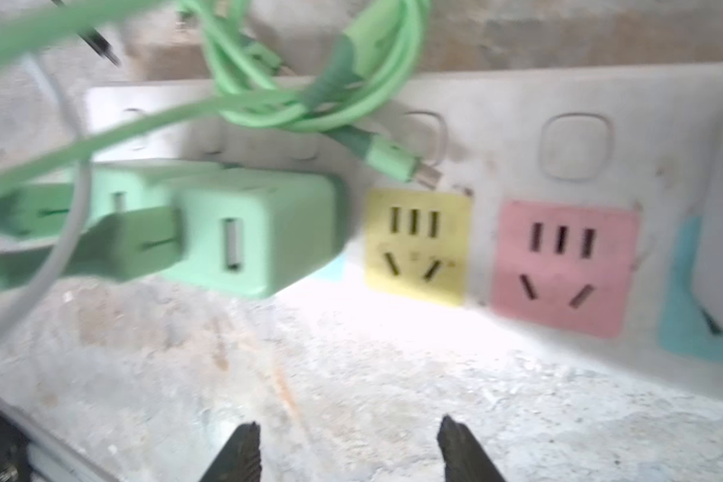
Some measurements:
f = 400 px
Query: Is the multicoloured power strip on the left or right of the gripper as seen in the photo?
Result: The multicoloured power strip? right.
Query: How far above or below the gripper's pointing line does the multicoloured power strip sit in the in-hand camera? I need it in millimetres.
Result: Nudge it 60 mm up.
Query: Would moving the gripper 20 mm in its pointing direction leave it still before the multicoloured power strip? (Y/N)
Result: Y
